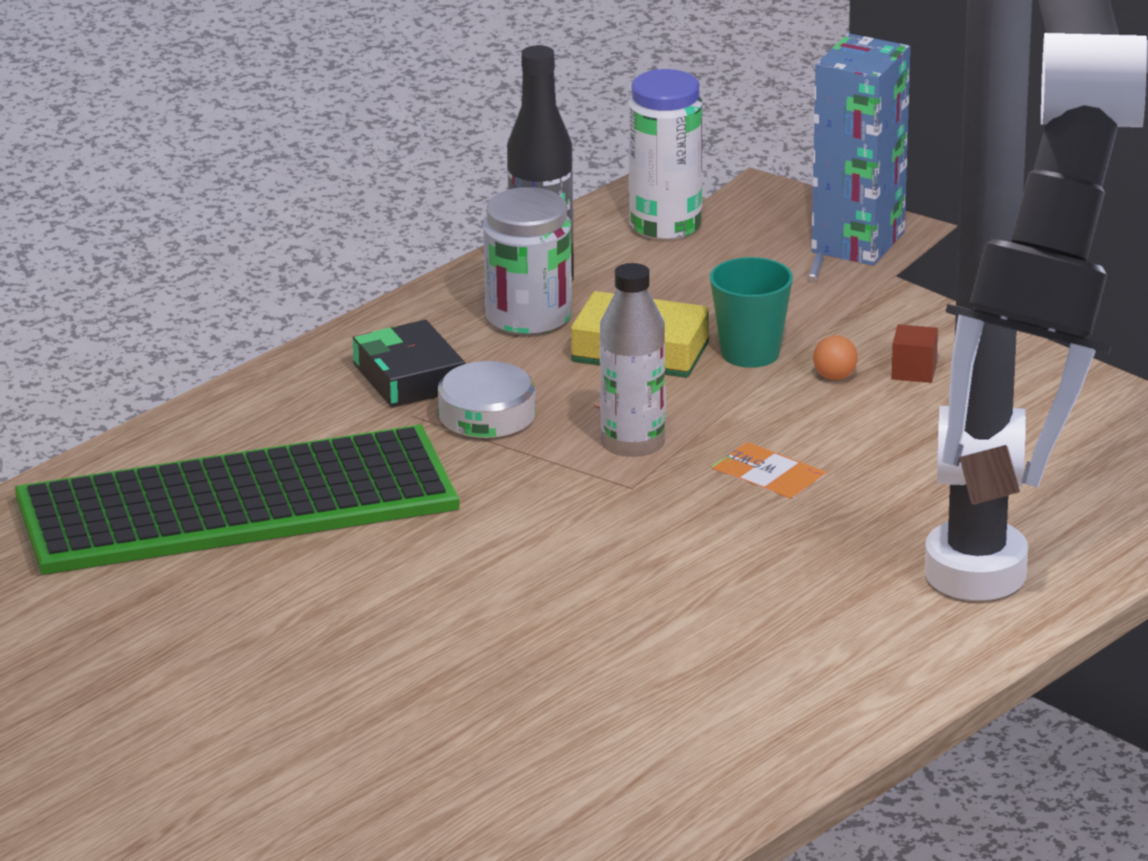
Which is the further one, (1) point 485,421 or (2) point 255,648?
(1) point 485,421

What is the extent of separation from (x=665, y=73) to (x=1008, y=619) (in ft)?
2.536

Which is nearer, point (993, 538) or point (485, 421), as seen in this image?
point (993, 538)

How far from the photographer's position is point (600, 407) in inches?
149.02

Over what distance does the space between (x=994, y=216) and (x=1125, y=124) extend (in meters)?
0.399

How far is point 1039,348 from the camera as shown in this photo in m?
3.874

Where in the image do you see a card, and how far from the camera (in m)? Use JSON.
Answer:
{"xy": [769, 470], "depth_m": 3.694}

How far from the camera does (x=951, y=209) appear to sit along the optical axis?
4.385 meters

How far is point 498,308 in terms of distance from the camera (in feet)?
12.773

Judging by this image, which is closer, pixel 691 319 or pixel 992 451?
pixel 992 451

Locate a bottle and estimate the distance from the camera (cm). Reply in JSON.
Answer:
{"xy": [632, 366], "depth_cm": 366.9}

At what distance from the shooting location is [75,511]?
142.42 inches

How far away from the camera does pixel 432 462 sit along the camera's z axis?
3686 millimetres

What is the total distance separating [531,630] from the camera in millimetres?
3481

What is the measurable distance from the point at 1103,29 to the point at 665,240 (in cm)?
113.2

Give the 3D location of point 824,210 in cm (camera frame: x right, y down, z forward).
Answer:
(23.3, -20.5, 400.7)

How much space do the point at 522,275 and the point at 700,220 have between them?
0.270 m

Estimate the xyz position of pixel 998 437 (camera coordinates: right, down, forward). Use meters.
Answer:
(0.340, 0.006, 3.450)

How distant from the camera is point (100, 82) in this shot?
590.2cm
